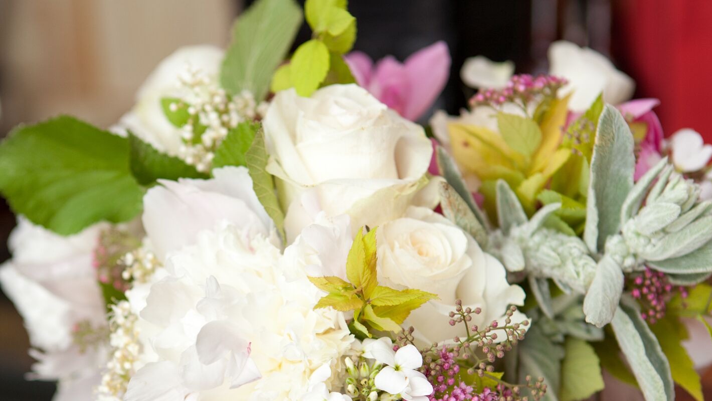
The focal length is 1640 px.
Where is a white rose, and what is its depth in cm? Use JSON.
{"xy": [344, 153], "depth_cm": 65.8}
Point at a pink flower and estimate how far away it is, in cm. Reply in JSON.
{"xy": [404, 79], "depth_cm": 75.5}
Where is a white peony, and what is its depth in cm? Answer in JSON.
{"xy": [226, 329], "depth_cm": 62.6}
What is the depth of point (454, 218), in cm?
66.6
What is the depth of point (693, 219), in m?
0.66
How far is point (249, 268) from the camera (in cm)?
64.8
